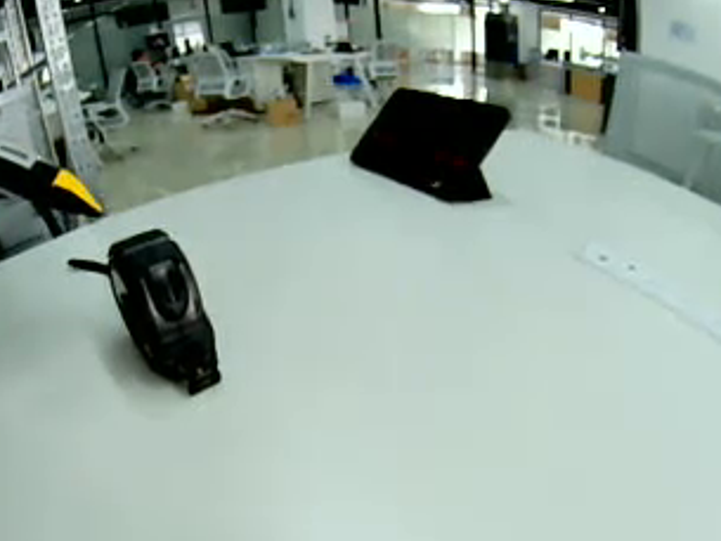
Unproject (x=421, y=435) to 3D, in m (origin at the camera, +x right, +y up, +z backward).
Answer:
(0.036, -0.090, -0.268)

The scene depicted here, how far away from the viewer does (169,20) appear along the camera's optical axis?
503.3 cm

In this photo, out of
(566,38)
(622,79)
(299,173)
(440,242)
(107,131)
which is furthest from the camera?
(566,38)

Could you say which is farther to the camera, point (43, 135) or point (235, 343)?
point (43, 135)

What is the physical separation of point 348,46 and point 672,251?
5.09 m

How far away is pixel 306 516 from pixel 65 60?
100.2 cm

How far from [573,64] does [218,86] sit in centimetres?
400.3

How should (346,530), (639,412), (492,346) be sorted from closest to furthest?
(346,530) → (639,412) → (492,346)

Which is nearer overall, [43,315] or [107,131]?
[43,315]

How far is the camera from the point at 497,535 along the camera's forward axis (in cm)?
21.1

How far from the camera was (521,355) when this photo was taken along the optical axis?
339 mm

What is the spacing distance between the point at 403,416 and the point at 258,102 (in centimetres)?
457.7

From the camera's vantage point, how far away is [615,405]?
0.30m

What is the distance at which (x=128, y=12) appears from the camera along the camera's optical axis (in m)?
4.82

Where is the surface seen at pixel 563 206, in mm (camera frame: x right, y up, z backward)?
(267, 94, -621)

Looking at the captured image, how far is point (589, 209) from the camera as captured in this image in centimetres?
62.7

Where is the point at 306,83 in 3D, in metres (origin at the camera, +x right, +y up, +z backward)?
(-0.420, 1.748, -4.423)

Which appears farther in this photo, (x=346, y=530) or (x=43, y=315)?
(x=43, y=315)

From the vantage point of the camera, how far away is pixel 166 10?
16.380 feet

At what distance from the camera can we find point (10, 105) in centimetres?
98.7

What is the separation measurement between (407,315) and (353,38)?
5.87 m

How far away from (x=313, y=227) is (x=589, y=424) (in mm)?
333

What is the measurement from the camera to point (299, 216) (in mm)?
548
